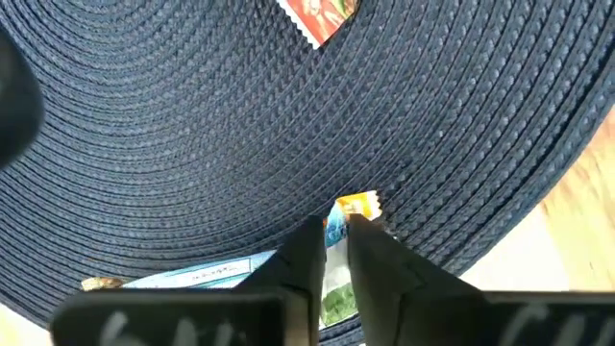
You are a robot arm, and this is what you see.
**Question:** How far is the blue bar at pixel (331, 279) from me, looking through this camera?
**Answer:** About 10.5 cm.

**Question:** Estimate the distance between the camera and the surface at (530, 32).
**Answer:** About 9.6 cm.

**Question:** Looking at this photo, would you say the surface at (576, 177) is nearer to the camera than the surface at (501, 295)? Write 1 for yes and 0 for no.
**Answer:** 0

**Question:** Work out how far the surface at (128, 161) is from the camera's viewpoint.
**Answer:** About 13.7 cm.

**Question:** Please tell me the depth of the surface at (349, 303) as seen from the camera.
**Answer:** About 10.5 cm.

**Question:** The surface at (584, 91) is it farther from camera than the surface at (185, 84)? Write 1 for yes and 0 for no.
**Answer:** 0

